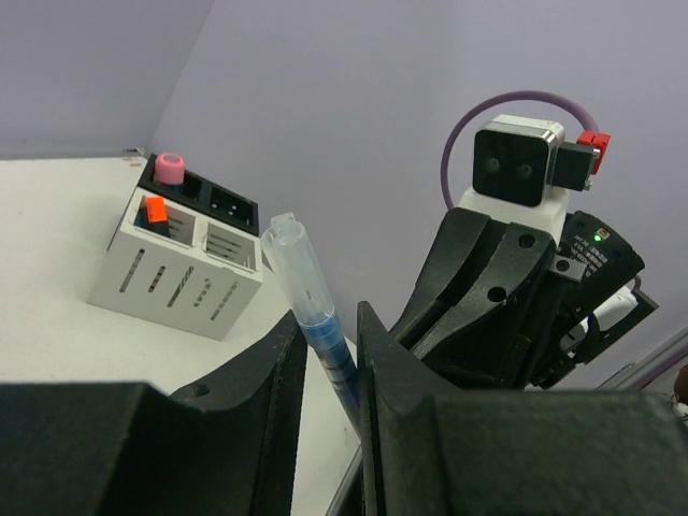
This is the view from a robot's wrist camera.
The surface at (416, 54) is at a depth of 715mm.
Judging by eye, the blue pen at (305, 283) is 108mm from the camera.
The surface at (328, 180) sits 822mm from the camera.
Judging by eye, the surface at (159, 257) is 517mm from the camera.
The surface at (161, 432) lies at roughly 36mm from the camera.
